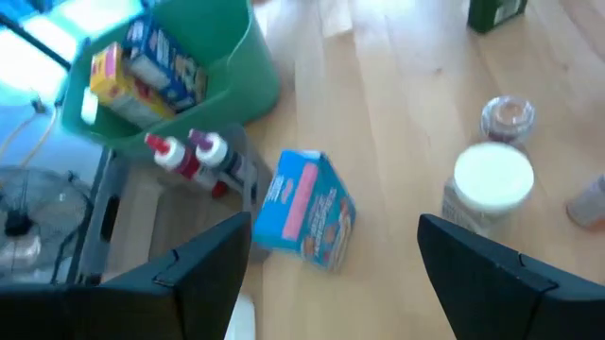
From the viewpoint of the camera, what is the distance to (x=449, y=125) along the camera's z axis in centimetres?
33.3

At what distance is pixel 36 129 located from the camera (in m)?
2.314

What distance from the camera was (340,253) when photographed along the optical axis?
0.979 ft

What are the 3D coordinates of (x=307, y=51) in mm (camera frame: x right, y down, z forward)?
(4, -183, 459)

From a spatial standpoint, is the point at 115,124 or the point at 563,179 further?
the point at 115,124

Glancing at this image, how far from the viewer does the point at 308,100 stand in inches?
16.40

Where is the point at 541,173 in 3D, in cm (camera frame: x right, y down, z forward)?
(21.9, 0.0, 28.2)

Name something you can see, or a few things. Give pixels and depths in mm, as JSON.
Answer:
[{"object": "blue box", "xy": [307, 210], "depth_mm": 215}]

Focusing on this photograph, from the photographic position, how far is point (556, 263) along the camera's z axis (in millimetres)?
250

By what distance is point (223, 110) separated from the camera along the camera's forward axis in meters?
0.386

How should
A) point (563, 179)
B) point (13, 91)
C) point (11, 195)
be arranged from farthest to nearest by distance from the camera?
point (13, 91) → point (11, 195) → point (563, 179)

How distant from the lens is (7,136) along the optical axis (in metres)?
2.407

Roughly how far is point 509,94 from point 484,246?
0.317 metres

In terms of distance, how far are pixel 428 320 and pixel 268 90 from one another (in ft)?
1.041

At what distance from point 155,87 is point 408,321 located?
0.420 meters

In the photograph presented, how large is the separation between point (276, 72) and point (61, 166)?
2.239 meters

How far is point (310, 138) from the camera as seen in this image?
388 millimetres

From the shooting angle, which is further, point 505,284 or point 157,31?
point 157,31
